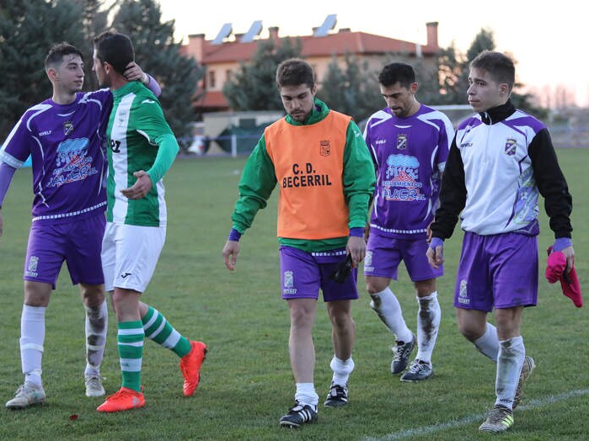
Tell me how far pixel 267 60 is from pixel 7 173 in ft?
182

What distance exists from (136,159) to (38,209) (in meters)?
0.81

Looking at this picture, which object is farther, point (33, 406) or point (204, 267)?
point (204, 267)

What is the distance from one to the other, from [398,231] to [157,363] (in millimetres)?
2018

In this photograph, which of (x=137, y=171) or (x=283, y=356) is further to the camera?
(x=283, y=356)

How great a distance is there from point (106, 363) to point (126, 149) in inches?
81.2

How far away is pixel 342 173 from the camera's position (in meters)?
5.54

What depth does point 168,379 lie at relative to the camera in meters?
6.52

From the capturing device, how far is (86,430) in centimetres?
523

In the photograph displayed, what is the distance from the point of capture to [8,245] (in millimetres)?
15227

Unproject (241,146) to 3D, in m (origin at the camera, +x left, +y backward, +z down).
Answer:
(2.82, -51.27, -3.91)

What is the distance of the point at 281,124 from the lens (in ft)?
18.5

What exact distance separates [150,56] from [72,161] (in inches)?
1911

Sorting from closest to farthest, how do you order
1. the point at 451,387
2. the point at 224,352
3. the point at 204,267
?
the point at 451,387 < the point at 224,352 < the point at 204,267

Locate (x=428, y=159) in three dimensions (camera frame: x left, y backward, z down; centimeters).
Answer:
(-91, -654, -42)

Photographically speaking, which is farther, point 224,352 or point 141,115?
point 224,352

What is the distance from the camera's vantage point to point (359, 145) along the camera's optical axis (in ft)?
18.3

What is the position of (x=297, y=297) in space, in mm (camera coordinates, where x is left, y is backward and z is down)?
(-19, -5422, 433)

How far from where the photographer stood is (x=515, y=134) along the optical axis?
16.7 feet

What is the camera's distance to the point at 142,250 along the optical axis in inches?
222

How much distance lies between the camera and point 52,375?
6.64 metres

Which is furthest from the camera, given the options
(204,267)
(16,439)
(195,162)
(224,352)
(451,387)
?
(195,162)

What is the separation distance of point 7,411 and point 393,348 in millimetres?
2630
